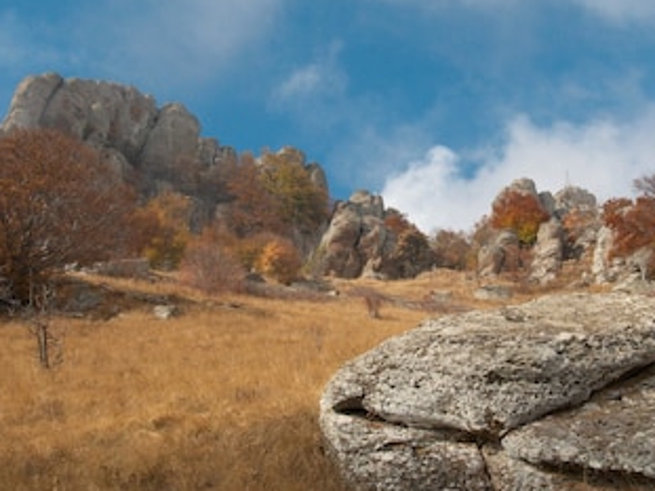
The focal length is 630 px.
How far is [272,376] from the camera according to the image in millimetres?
11857

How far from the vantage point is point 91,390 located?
11537mm

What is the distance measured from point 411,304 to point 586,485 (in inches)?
1179

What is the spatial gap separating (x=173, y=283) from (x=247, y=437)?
84.1ft

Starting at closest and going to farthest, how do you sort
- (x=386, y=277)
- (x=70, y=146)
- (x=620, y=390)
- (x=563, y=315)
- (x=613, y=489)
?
(x=613, y=489), (x=620, y=390), (x=563, y=315), (x=70, y=146), (x=386, y=277)

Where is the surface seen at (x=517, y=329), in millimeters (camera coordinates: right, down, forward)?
(2191, 977, 6971)

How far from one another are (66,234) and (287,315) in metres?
8.55

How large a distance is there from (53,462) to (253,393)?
3.29 meters

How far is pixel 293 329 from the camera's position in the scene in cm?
1939

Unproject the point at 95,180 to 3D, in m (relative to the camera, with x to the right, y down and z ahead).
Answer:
(-9.52, -2.80, 28.62)

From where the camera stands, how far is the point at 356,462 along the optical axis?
6.60 metres

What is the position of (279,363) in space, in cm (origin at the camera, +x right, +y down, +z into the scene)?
(-88, 240, 1325)

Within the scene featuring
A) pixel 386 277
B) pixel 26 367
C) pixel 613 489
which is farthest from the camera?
pixel 386 277

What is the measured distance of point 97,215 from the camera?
26.3 m

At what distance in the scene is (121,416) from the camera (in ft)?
32.0

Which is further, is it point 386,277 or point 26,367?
point 386,277

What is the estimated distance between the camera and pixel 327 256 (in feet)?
209

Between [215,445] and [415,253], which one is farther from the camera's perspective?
[415,253]

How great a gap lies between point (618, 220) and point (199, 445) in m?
32.1

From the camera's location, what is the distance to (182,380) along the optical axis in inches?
478

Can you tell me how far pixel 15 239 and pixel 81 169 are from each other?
12.4 ft

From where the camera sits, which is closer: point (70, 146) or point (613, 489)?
point (613, 489)

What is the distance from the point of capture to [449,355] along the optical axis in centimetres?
678
